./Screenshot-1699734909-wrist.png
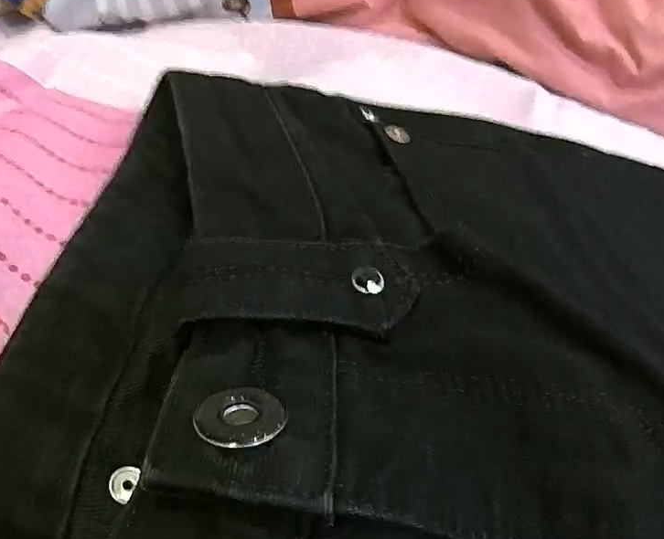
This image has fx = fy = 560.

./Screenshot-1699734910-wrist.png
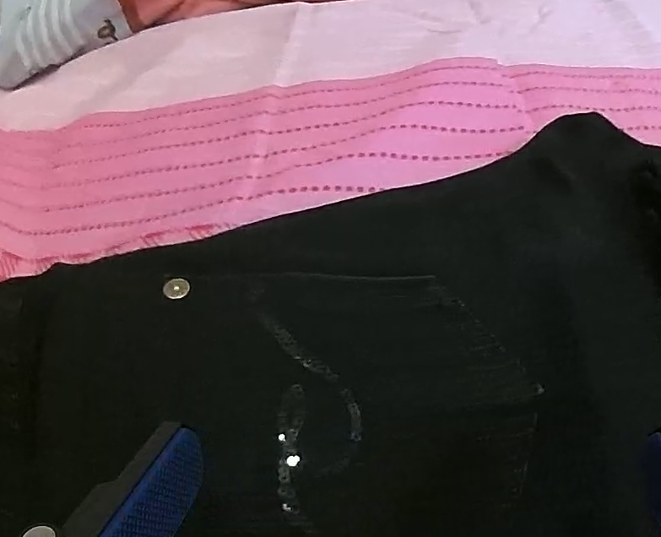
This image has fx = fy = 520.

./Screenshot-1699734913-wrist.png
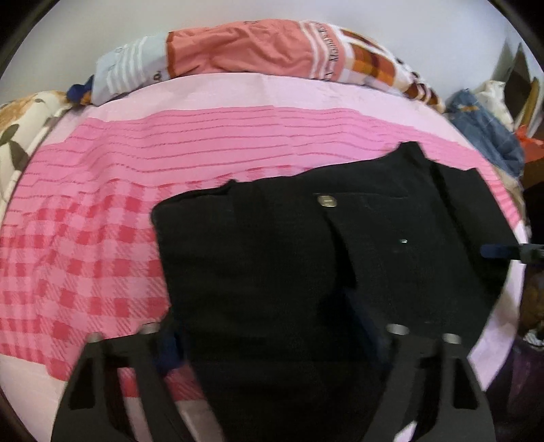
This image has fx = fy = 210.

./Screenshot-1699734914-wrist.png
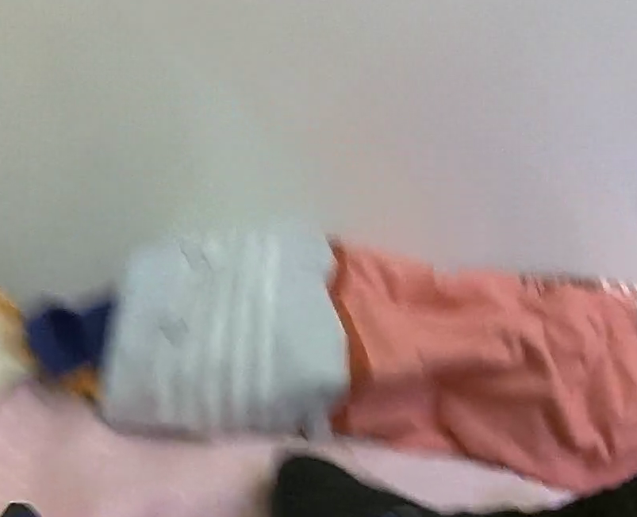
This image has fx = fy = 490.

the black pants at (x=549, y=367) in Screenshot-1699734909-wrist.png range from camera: 128 millimeters.
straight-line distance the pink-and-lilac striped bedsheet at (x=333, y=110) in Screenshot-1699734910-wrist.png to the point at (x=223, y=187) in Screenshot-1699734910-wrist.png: 85 millimeters.
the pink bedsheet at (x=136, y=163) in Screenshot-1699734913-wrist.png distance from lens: 163 millimeters.
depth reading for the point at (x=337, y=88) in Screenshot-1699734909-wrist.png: 275 millimeters.
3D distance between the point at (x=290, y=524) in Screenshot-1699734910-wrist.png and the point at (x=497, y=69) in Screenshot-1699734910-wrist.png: 293 millimeters.
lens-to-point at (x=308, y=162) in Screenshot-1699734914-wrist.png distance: 424 millimeters.
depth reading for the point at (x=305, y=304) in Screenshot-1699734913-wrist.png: 96 millimeters.
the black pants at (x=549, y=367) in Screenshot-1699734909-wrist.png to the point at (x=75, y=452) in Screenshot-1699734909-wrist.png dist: 109 millimeters.
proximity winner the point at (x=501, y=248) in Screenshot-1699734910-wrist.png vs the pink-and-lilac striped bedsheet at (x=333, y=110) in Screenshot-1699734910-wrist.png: The point at (x=501, y=248) in Screenshot-1699734910-wrist.png.
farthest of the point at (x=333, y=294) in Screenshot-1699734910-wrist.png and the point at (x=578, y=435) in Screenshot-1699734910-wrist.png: The point at (x=333, y=294) in Screenshot-1699734910-wrist.png.
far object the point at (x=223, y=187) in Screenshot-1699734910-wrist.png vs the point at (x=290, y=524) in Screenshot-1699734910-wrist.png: The point at (x=223, y=187) in Screenshot-1699734910-wrist.png.
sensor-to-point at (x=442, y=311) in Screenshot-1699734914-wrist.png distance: 363 millimeters.
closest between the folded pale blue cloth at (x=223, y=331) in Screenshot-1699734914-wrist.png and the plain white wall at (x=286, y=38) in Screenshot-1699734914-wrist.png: The folded pale blue cloth.
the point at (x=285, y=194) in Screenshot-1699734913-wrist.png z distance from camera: 126 millimeters.
